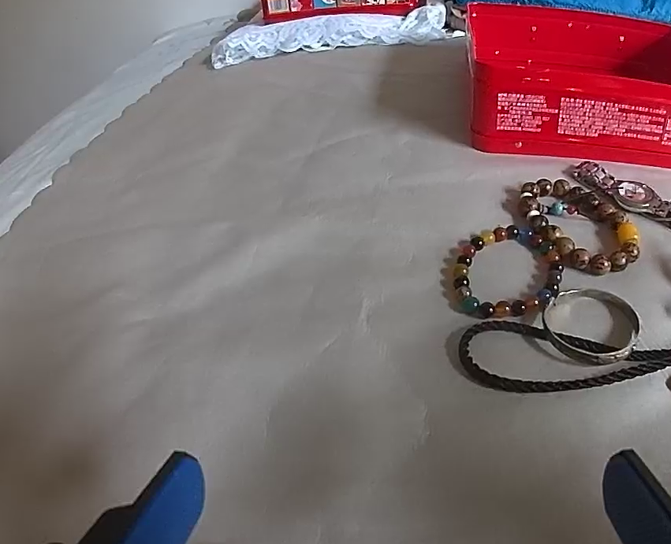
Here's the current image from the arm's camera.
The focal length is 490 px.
[request] Which is nearer to the camera, would you say: pixel column 438, row 153 or pixel column 313, row 86?
[reply] pixel column 438, row 153
[request] In this picture, how far from the camera is pixel column 226, row 391?
[reply] about 216 mm
[request] Could you estimate how far pixel column 166, row 5 is from the camera?
[reply] about 889 mm
[request] Is the distance from the camera to pixel column 417, row 172 smaller than the distance from the camera to pixel column 646, row 68?
[reply] yes
[request] How far away does pixel column 274, row 330 sit from the point where this was shot?
[reply] about 239 mm
[request] Estimate the true distance between pixel column 166, row 5 and pixel column 438, row 153.
[reply] about 865 mm
[request] Length of the straight line joining pixel column 417, row 172 and pixel column 274, row 330?
[reply] about 155 mm
